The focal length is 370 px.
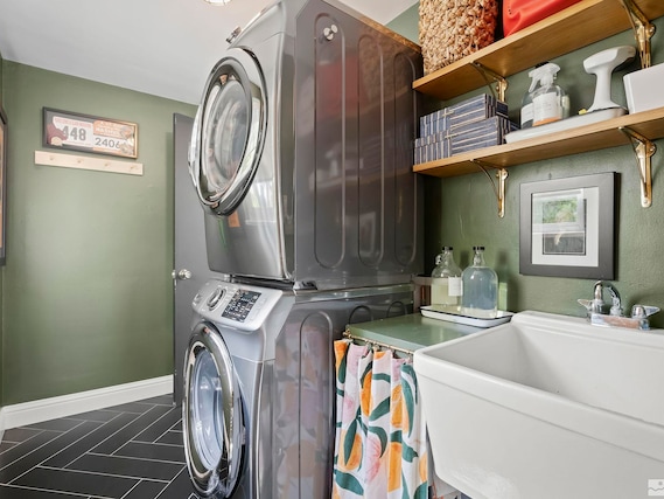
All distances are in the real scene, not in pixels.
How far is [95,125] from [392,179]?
2587 mm

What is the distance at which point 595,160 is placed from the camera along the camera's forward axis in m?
1.27

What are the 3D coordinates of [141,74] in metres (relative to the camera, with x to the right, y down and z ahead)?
(-1.42, -1.31, 2.83)

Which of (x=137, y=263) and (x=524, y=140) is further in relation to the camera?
(x=137, y=263)

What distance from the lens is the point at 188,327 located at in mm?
2982

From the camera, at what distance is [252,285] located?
1.53 m

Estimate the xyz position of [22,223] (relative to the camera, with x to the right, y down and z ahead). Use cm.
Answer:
(-219, -18, 271)

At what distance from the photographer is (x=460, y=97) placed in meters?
1.74

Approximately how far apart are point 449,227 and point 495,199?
260 mm

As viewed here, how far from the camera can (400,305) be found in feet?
5.57

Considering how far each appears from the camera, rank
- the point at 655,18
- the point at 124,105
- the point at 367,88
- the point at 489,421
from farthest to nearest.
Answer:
the point at 124,105 → the point at 367,88 → the point at 655,18 → the point at 489,421

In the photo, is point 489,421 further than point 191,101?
No

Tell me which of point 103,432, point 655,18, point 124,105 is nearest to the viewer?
point 655,18

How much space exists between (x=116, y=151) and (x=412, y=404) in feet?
9.98

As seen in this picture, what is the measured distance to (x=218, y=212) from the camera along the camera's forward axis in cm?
160

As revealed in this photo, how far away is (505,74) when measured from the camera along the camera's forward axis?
153 cm

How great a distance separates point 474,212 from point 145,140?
2.80m

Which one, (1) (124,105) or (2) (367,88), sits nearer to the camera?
(2) (367,88)

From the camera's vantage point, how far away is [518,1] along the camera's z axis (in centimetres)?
130

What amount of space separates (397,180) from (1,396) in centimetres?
305

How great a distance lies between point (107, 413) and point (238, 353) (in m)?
2.25

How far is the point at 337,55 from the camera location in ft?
4.76

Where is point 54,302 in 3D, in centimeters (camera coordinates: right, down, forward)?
(-205, 39, 281)
